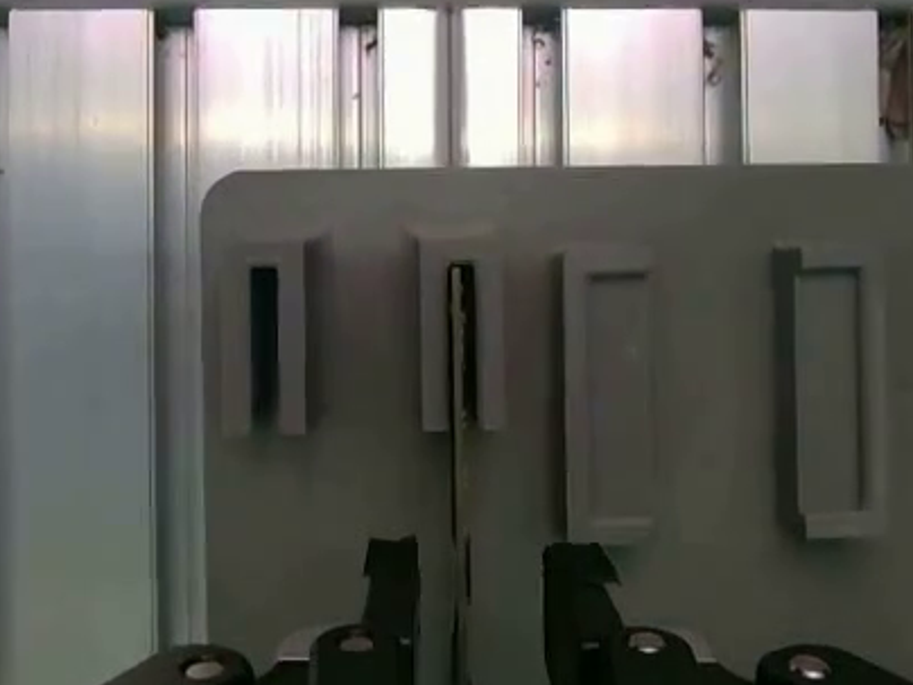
**Could you tell me how long the grey plastic holder block at (825, 285) is in the real world?
A. 102 millimetres B. 58 millimetres**
B.

**What's the actual width across the grey plastic holder block at (825, 285)?
A. 32 millimetres B. 20 millimetres**
B.

**Let me know the depth of the grey plastic holder plate at (785, 453).
A. 184 millimetres B. 40 millimetres C. 86 millimetres**
A.

